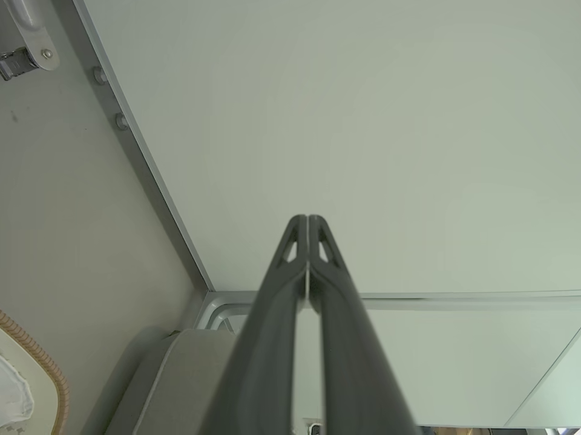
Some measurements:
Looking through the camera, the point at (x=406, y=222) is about 26.1 in away.
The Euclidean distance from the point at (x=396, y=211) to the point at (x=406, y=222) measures 1.6 in.
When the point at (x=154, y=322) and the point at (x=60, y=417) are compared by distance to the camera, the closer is the point at (x=60, y=417).
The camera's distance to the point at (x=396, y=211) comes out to 25.5 in.
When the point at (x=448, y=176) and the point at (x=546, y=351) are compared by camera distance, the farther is the point at (x=546, y=351).
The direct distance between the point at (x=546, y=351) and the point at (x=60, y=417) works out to 46.9 in.
